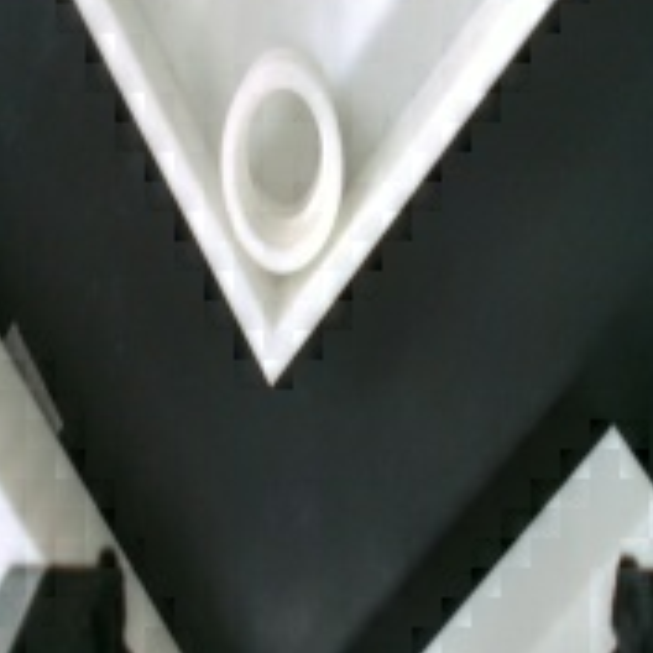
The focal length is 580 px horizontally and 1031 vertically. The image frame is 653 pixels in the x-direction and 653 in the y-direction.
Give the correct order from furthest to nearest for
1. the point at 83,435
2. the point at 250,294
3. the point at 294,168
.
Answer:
1. the point at 83,435
2. the point at 294,168
3. the point at 250,294

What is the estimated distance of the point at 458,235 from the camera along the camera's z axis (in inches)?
6.98

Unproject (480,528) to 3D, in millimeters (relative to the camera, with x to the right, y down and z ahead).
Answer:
(52, 38, 198)

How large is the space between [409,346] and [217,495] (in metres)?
0.068

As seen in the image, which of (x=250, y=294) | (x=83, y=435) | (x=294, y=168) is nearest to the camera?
(x=250, y=294)

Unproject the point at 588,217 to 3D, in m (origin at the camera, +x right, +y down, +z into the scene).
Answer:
(0.079, -0.019, 0.178)

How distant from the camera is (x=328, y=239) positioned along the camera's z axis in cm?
14.8

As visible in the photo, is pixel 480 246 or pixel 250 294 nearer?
pixel 250 294

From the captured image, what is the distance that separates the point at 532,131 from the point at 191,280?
10.5 centimetres

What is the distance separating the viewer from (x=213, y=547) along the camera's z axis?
19.7cm

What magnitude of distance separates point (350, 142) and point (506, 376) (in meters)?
0.067

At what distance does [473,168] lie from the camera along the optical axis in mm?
173

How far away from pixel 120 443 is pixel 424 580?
0.340 feet

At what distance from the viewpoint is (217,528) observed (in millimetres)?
195

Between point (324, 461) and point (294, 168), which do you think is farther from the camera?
point (324, 461)

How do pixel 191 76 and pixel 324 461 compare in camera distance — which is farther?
pixel 324 461

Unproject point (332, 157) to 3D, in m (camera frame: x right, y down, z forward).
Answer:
(0.001, -0.023, 0.140)

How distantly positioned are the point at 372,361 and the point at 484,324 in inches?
1.39

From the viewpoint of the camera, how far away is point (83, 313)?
179 mm

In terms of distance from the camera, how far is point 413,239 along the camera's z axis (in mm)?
177

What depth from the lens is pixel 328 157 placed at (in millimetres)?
141

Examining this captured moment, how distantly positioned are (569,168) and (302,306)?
0.088 m

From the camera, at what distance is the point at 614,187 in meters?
0.176
